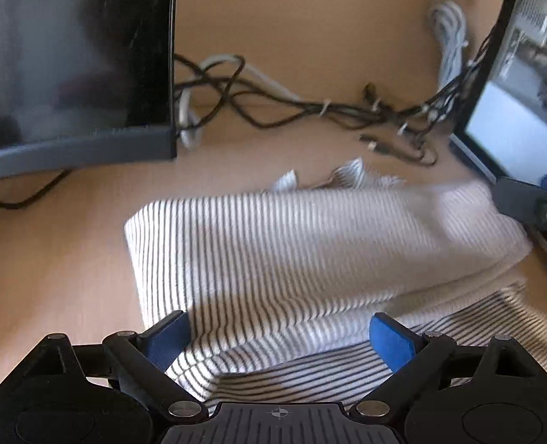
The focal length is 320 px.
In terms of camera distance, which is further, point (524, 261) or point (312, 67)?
point (312, 67)

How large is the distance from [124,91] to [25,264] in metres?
0.164

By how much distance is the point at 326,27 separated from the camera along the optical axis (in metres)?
0.318

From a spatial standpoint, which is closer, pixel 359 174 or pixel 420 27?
pixel 359 174

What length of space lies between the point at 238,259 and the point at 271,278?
21 mm

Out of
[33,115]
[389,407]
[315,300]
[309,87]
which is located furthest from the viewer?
[309,87]

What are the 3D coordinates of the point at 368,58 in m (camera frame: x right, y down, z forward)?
(0.121, -0.213, 0.359)

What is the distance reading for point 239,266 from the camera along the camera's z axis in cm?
17.0

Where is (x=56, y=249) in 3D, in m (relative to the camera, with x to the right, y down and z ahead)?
(-0.165, 0.019, 0.199)

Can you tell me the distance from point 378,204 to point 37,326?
0.248 m

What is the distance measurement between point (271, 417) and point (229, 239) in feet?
0.428

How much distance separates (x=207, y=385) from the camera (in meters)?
0.124

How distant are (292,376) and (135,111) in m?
0.148

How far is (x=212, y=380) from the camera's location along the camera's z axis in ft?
0.411

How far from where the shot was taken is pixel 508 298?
0.208 metres

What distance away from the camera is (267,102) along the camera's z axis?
0.350 metres

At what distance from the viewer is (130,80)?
11.5 cm

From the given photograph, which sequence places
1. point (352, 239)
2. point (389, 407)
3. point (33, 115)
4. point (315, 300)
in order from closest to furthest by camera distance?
1. point (389, 407)
2. point (33, 115)
3. point (315, 300)
4. point (352, 239)

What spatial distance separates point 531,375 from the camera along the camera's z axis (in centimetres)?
5.8

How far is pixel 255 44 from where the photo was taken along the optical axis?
31.4 cm

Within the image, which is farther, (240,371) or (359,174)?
(359,174)

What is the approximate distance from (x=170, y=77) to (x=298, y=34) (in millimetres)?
258

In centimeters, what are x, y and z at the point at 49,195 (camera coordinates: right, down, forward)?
(-20.2, -2.7, 23.4)
